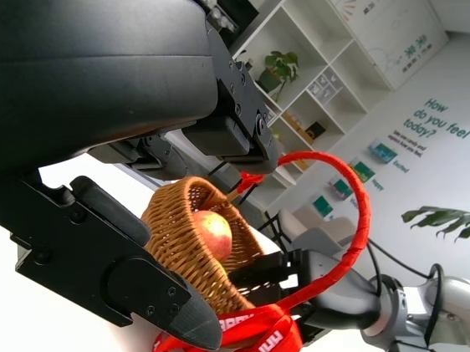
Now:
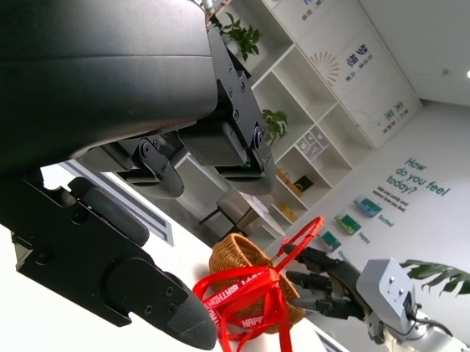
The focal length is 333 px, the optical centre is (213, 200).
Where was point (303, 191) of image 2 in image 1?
[314, 139]
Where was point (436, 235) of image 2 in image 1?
[454, 180]
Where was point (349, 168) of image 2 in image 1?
[364, 112]
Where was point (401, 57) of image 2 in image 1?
out of view
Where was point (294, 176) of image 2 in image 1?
[306, 122]
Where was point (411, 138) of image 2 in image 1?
[433, 76]
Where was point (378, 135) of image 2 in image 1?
[397, 74]
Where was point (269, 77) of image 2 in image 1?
[279, 13]
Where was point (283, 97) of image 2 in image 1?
[293, 36]
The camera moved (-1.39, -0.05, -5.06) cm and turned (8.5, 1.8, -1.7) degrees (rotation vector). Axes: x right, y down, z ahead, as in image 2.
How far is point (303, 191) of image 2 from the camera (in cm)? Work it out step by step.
Match in image 1: (314, 139)
Lens distortion: small
With the camera's turn undone = (314, 139) rotated by (-8.5, -1.8, 1.7) degrees = (302, 192)
Disparity in x = 302 - 303 = -1 px, too small to triangulate
Depth by eye ≈ 436.0 cm
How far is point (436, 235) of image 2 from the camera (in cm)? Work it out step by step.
Match in image 1: (454, 180)
Lens distortion: small
With the camera's turn undone = (454, 180) rotated by (-8.5, -1.8, 1.7) degrees = (439, 236)
Disparity in x = 439 - 436 = 3 px, too small to triangulate
Depth by eye ≈ 277.8 cm
